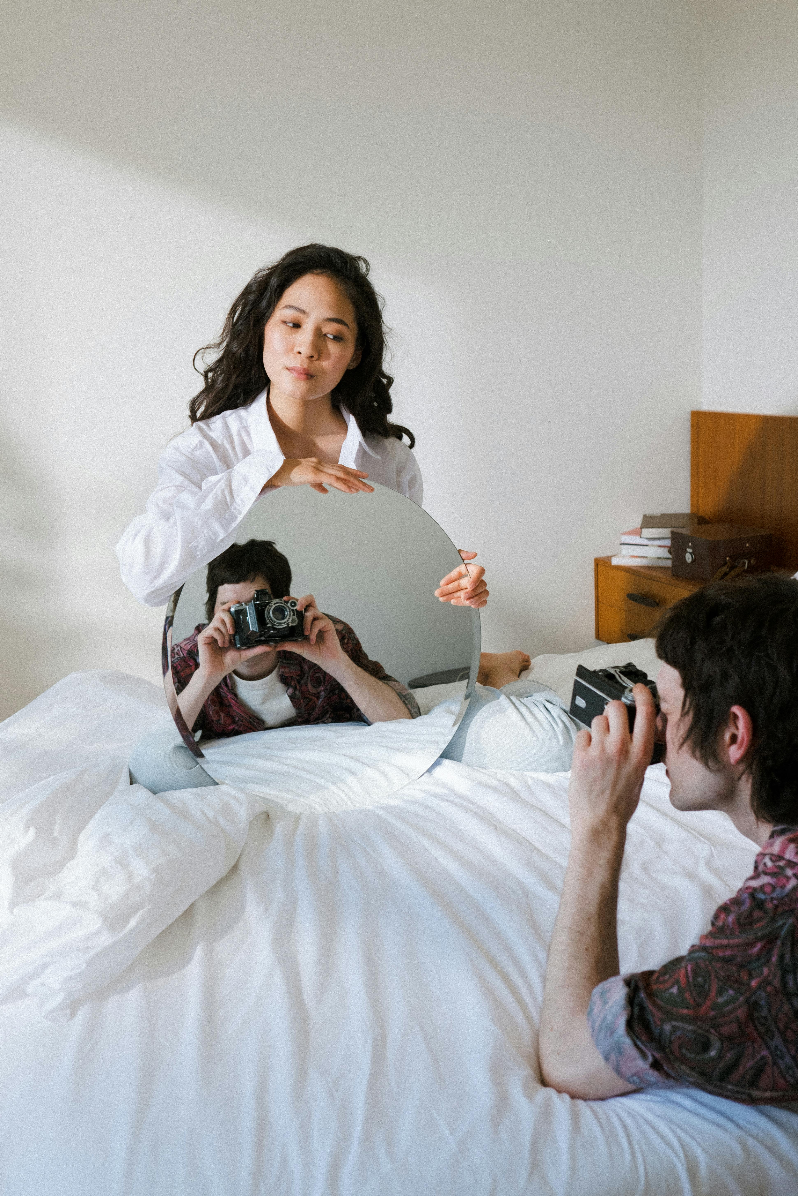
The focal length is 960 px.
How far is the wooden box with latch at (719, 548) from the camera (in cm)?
264.3
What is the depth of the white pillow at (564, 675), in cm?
230.3
